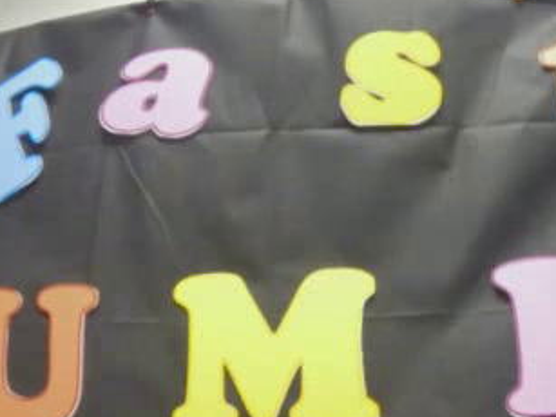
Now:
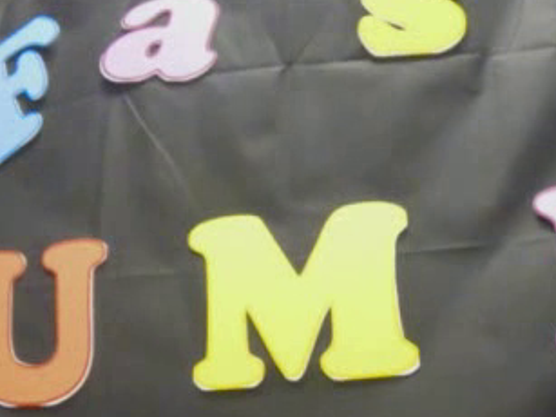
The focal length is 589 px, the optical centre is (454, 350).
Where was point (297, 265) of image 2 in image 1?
[273, 324]
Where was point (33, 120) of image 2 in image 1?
[34, 163]
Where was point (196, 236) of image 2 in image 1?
[181, 290]
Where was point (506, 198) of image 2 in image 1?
[468, 269]
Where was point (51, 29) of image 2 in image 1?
[54, 72]
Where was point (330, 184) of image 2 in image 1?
[306, 248]
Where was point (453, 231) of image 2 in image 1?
[417, 299]
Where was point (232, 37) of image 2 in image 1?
[223, 97]
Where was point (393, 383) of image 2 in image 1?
out of view
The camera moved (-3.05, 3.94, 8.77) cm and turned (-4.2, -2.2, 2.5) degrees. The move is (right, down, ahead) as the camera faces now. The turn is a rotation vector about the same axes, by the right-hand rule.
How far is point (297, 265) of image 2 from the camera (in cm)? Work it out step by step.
Same point in image 1: (273, 324)
Lens distortion: too large to triangulate
Estimated depth ≈ 89.6 cm
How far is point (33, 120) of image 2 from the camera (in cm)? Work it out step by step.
Same point in image 1: (34, 163)
Lens distortion: too large to triangulate
Estimated depth ≈ 84.6 cm
